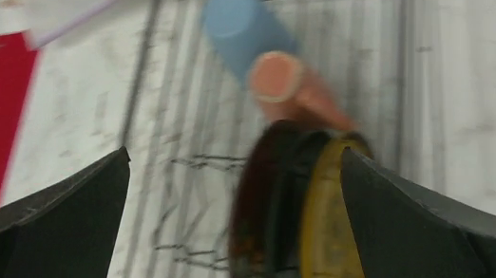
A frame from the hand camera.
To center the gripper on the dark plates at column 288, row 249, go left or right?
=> The side of the gripper that the dark plates at column 288, row 249 is on is the right.
